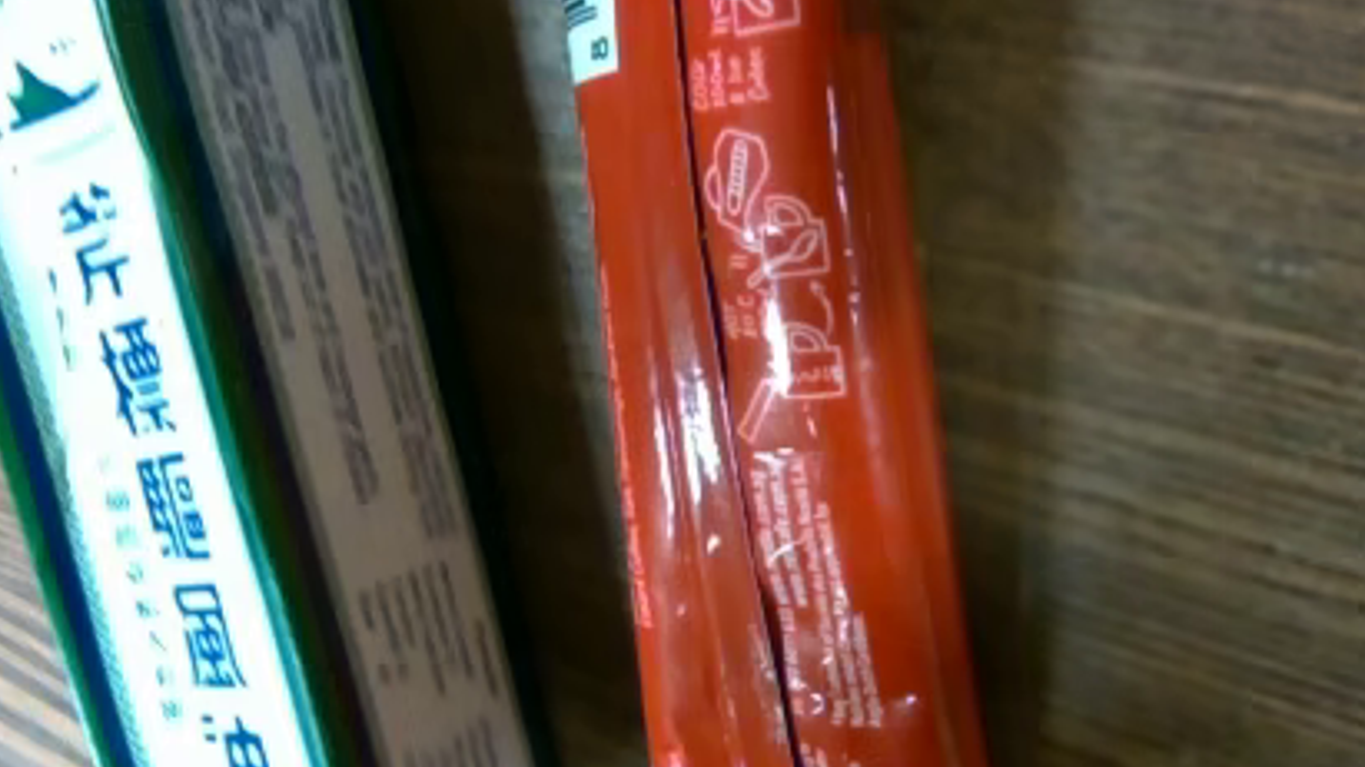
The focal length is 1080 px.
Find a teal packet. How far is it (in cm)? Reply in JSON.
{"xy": [121, 68], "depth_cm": 7.7}
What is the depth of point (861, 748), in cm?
8.3
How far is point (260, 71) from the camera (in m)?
0.08
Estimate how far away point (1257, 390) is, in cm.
7.5
